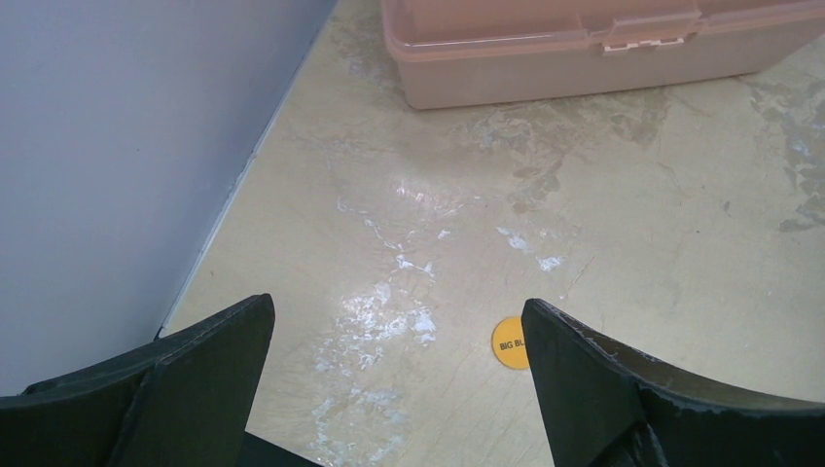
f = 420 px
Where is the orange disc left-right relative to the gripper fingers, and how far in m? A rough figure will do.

right 0.09

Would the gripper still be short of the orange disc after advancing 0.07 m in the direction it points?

Yes.

